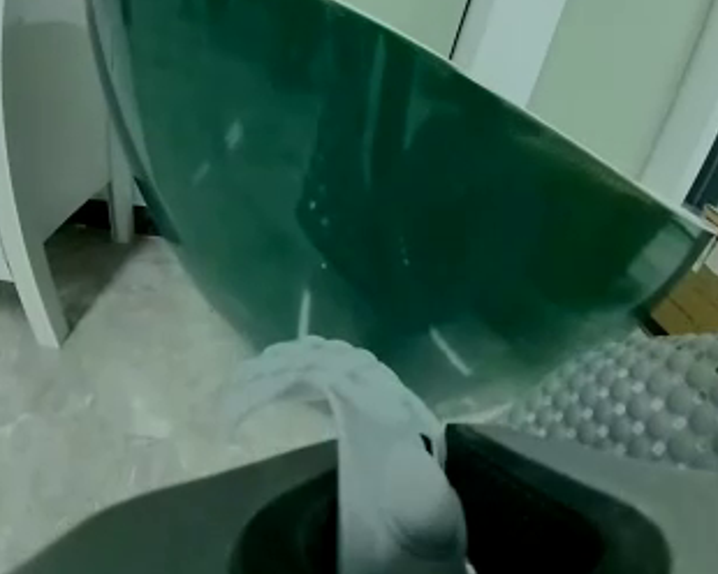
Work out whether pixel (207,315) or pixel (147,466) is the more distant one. pixel (207,315)
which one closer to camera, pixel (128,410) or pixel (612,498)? pixel (612,498)
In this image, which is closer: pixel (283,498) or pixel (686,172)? pixel (283,498)
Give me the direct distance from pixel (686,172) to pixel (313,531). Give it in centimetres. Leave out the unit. 116.0
